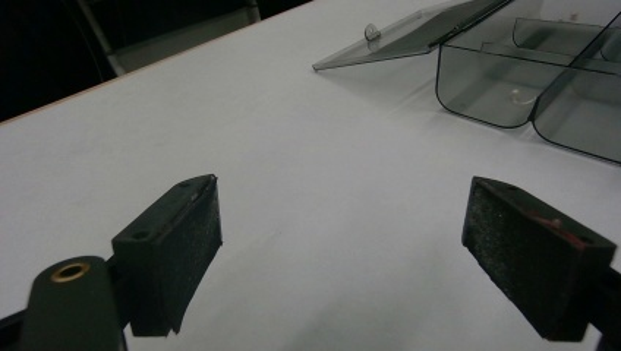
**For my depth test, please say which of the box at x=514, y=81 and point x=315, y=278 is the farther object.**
The box at x=514, y=81

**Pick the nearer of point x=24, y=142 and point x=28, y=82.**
Point x=24, y=142

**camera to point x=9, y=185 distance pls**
About 22.0 cm

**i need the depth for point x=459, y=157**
About 18.1 cm

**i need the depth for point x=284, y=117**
About 23.8 cm

